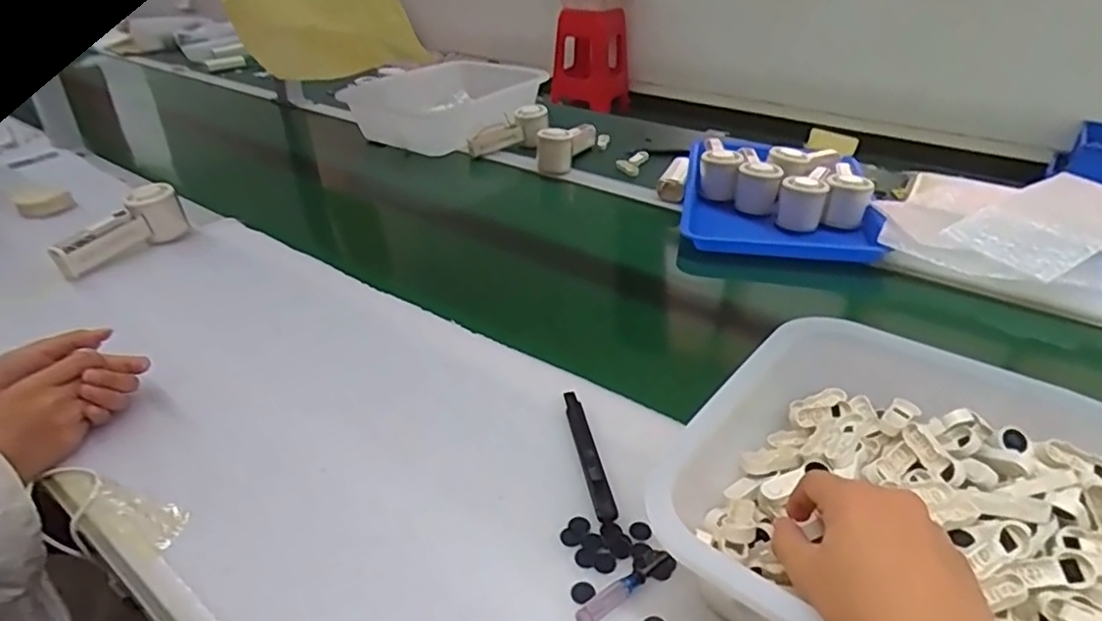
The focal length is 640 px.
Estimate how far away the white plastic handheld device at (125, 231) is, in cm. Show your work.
Edges: (49, 255), (181, 203)
Actual size parallel to the image plane ≈ 17.1 cm
Size in the image = √((181 − 49)² + (255 − 203)²) = 142 px
Depth = focal length × actual size / size in the image = 640 × 17.1 / 142 = 77.1 cm
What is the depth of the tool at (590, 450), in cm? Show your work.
Edges: (566, 391), (610, 522)
Actual size parallel to the image plane ≈ 10.7 cm
Size in the image = √((610 − 566)² + (522 − 391)²) = 138 px
Depth = focal length × actual size / size in the image = 640 × 10.7 / 138 = 49.6 cm
